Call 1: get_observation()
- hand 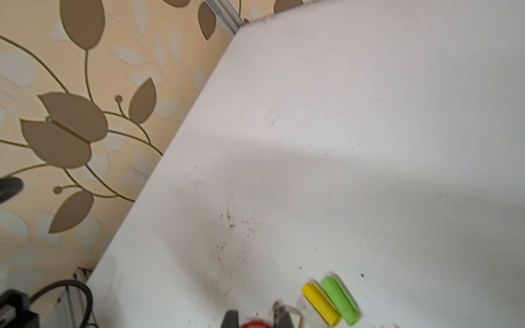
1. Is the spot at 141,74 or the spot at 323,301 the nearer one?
The spot at 323,301
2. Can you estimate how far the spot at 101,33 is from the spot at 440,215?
Roughly 69.3 centimetres
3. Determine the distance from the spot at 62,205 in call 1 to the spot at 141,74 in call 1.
Roughly 34.0 centimetres
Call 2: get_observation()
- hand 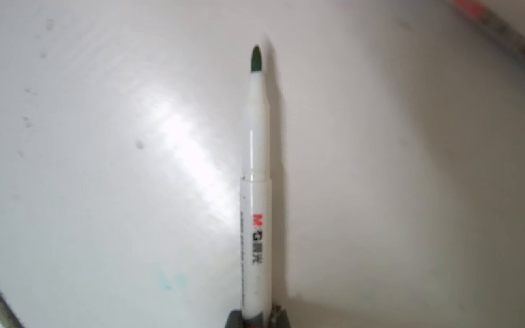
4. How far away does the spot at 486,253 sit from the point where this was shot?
Roughly 8.2 centimetres
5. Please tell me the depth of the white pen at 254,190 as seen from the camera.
Roughly 8.0 centimetres
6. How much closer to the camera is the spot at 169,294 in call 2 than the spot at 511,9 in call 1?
18.1 centimetres
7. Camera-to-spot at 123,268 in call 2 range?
Roughly 10.4 centimetres
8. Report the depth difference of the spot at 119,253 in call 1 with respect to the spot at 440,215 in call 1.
Roughly 31.3 centimetres
